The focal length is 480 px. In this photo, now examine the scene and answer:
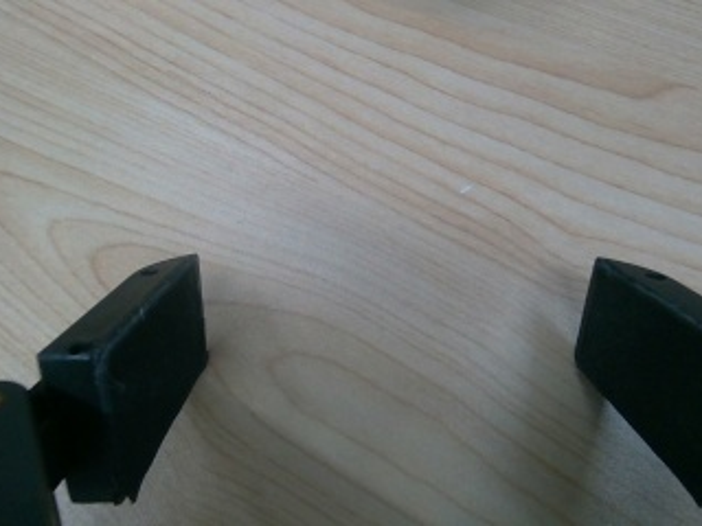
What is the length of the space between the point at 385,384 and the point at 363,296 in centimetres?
2.0

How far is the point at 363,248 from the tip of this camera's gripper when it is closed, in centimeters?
1.1

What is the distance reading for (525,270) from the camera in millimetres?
111

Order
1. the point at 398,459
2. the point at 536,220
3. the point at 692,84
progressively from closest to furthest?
the point at 398,459 → the point at 536,220 → the point at 692,84

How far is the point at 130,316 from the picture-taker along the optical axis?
0.067 meters

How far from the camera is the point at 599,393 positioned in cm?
9.8

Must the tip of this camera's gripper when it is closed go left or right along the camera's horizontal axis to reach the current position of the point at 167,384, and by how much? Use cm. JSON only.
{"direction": "left", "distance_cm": 3.6}

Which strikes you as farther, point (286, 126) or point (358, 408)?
point (286, 126)

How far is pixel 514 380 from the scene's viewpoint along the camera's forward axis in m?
0.099

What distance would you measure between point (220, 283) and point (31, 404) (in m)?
0.052

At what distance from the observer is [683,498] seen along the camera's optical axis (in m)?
0.089

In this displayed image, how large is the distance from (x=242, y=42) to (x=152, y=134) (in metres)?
0.043

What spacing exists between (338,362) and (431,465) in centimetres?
2.7

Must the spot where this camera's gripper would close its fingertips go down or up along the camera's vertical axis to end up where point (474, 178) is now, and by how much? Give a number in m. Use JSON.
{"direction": "up", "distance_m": 0.028}

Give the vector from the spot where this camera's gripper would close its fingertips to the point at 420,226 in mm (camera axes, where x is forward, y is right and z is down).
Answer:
(4, 10, -15)

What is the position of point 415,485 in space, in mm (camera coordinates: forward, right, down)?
(90, 12, 42)

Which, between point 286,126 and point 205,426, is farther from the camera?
point 286,126

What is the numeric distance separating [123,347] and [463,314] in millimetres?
70

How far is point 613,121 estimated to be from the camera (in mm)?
133

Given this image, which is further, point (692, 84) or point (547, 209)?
point (692, 84)

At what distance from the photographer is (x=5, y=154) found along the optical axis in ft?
0.414

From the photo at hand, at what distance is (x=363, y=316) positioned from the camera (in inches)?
4.14

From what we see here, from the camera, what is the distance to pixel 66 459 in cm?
6.2

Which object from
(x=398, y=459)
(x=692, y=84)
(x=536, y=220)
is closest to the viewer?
(x=398, y=459)

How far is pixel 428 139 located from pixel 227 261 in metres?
0.063

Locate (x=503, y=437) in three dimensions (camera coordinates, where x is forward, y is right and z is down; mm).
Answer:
(94, 30, 34)

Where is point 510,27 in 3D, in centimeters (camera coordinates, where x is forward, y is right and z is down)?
(15.1, 5.1, -7.5)
